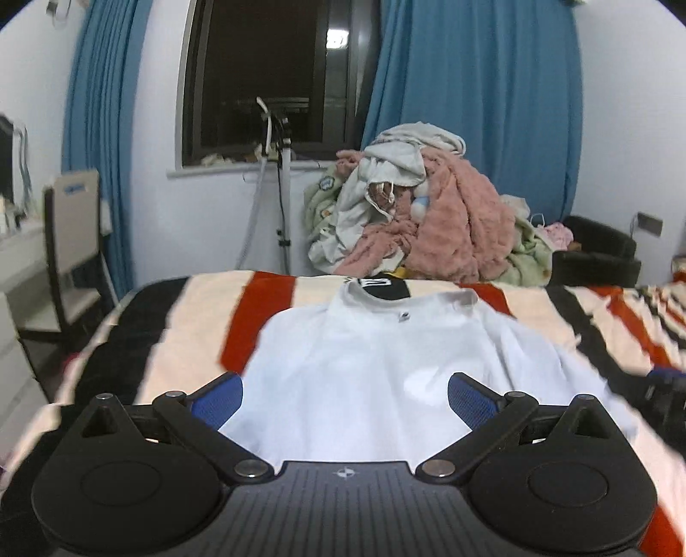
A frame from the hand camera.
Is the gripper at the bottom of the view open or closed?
Open

Identify whichever of the white T-shirt located at (364, 363) and the spot located at (381, 288) lies farther from the camera.
The spot located at (381, 288)

Tell me how far into the scene point (558, 357) sits, measured from the camera. Measure in centimetres.
37.8 centimeters

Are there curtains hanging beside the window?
Yes, blue ones

Report the depth value at point (444, 250). Measure in centimetres.
102.5 centimeters

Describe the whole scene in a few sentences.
A black gripper with blue pads faces a bed covered in a striped cloth of cream, black and rust red, with a white shirt laid out on it. Behind the shirt is a heap of pink, grey and green fabric. The room has white walls, a dark window with blue curtains, and a chair by a desk on the left.

Where along the depth axis is the chair located at (70, 240), counting from the camera? Measure in centimetres.
81.5 centimeters

